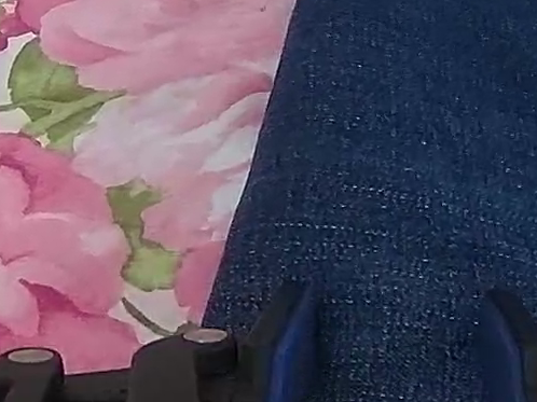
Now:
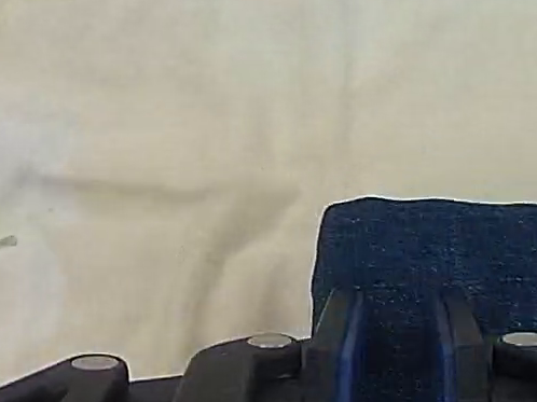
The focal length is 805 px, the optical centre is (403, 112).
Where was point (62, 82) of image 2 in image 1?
out of view
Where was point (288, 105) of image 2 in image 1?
out of view
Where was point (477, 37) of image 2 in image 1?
out of view
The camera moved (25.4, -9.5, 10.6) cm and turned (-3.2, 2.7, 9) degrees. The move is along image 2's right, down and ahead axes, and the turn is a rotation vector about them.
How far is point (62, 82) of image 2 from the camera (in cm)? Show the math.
In image 1: out of view, so can't triangulate
Estimated depth ~ 23.9 cm
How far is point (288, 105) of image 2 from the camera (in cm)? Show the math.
In image 1: out of view, so can't triangulate
Estimated depth ~ 24.6 cm
